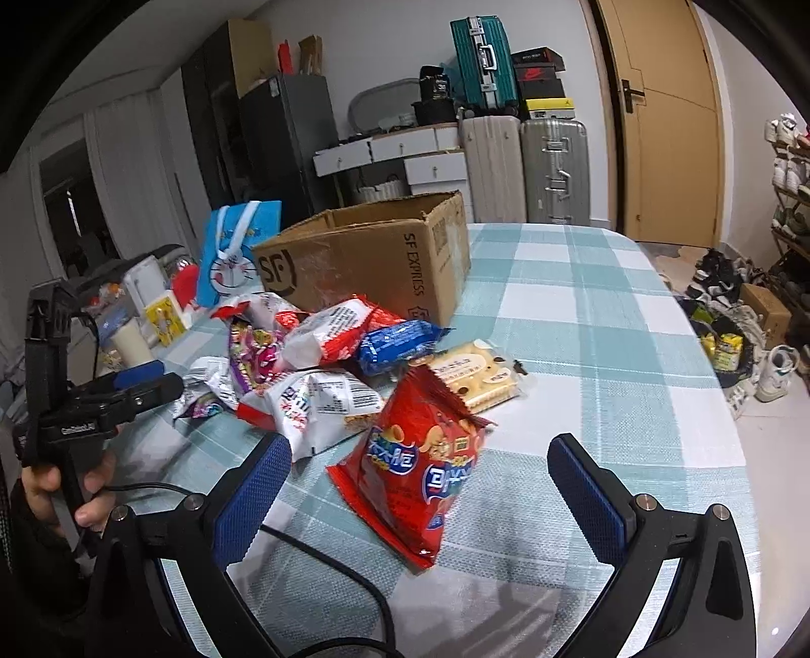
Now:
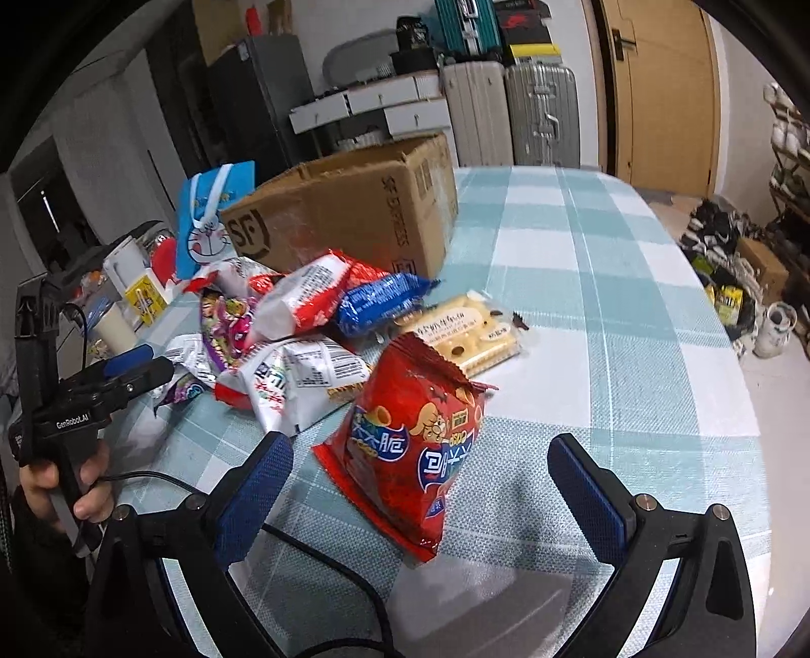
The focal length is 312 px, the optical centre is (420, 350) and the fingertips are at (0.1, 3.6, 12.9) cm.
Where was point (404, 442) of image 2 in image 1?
[413, 458]
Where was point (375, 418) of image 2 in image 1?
[390, 435]
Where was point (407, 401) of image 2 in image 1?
[418, 422]
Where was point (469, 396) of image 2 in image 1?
[471, 427]
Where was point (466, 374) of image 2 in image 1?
[470, 410]
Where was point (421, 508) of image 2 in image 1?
[423, 519]
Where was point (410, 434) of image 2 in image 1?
[419, 450]
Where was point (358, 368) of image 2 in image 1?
[374, 400]
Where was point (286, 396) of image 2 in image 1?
[308, 419]
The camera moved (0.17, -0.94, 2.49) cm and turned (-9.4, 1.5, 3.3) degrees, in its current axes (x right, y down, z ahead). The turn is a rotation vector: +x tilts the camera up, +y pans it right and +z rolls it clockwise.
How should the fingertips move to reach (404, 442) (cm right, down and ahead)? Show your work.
In image 1: (413, 458)
Lens distortion: small
Corrected for the turn = (413, 458) rotated by (9.4, -1.5, -3.3) degrees = (410, 404)
Shift in y = 404 − 442 = -38 px
Pixels from centre = 404 − 350 = 54 px
Depth = (focal length × move down − pixels from centre × move ahead) ÷ shift = (312 × (-0.94) − 54 × 2.49) ÷ (-38) = (-293.28 − 134.46) ÷ (-38) = -427.74 ÷ (-38) = 11.3 cm
Right of the camera = (x − centre x) × depth ÷ focal length = (404 − 420) × 11.3 ÷ 312 = -0.6 cm
Down from the camera = (y − centre y) × depth ÷ focal length = (442 − 350) × 11.3 ÷ 312 = 3.3 cm
Offset = (right, down, depth) − fingertips = (-0.6, 3.3, 11.3) − (0.1, 3.6, 12.9) = (-0.7, -0.3, -1.6) cm
Would closing now pinch that exact spot? yes
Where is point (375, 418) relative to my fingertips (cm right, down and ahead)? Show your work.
In image 1: (390, 435)
Lens distortion: small
Corrected for the turn = (390, 435) rotated by (9.4, -1.5, -3.3) degrees = (386, 384)
Shift in y = 384 − 418 = -34 px
Pixels from centre = 384 − 350 = 34 px
Depth = (focal length × move down − pixels from centre × move ahead) ÷ shift = (312 × (-0.94) − 34 × 2.49) ÷ (-34) = (-293.28 − 84.66) ÷ (-34) = -377.94 ÷ (-34) = 11.1 cm
Right of the camera = (x − centre x) × depth ÷ focal length = (375 − 420) × 11.1 ÷ 312 = -1.6 cm
Down from the camera = (y − centre y) × depth ÷ focal length = (418 − 350) × 11.1 ÷ 312 = 2.4 cm
Offset = (right, down, depth) − fingertips = (-1.6, 2.4, 11.1) − (0.1, 3.6, 12.9) = (-1.7, -1.2, -1.8) cm
Would closing now pinch that exact spot? maybe
